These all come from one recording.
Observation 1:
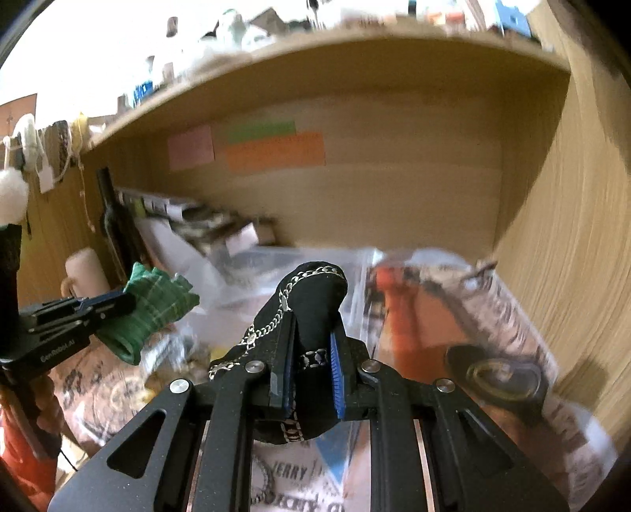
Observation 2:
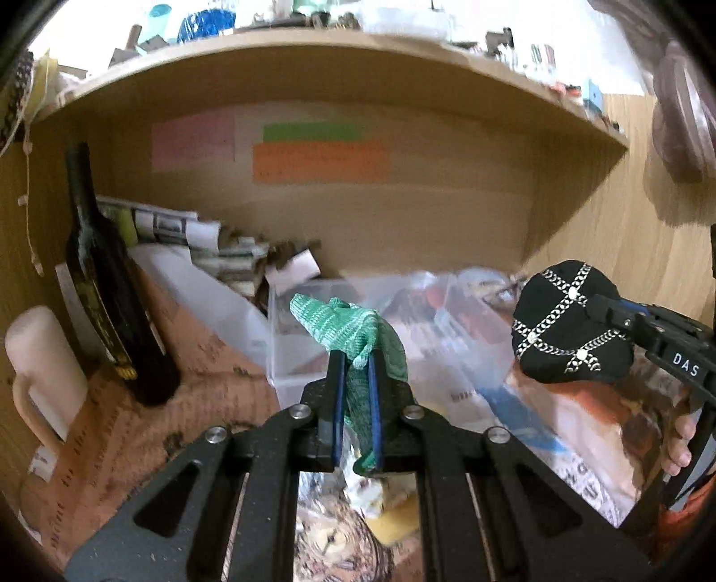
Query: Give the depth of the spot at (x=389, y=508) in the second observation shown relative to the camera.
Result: In camera coordinates, the spot at (x=389, y=508) in the second observation shown has a depth of 13.3 cm.
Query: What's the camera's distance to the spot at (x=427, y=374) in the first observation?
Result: Looking through the camera, the spot at (x=427, y=374) in the first observation is about 22.7 cm away.
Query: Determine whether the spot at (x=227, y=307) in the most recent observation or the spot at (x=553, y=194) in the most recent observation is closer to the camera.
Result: In the comparison between the spot at (x=227, y=307) in the most recent observation and the spot at (x=553, y=194) in the most recent observation, the closer to the camera is the spot at (x=227, y=307) in the most recent observation.
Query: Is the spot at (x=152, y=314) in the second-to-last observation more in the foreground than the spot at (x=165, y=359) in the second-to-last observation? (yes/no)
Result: Yes.
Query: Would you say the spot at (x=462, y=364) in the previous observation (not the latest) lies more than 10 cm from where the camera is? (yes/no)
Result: Yes.
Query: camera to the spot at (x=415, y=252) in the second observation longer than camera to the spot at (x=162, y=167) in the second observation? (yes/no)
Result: Yes.
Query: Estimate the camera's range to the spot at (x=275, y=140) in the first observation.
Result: From where the picture was taken, the spot at (x=275, y=140) in the first observation is about 40.3 cm away.
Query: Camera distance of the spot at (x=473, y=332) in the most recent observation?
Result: Measured from the camera, the spot at (x=473, y=332) in the most recent observation is 33.6 cm away.
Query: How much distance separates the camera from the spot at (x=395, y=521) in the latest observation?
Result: The z-distance from the camera to the spot at (x=395, y=521) in the latest observation is 12.7 cm.
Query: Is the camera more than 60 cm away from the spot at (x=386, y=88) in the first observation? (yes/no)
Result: No.
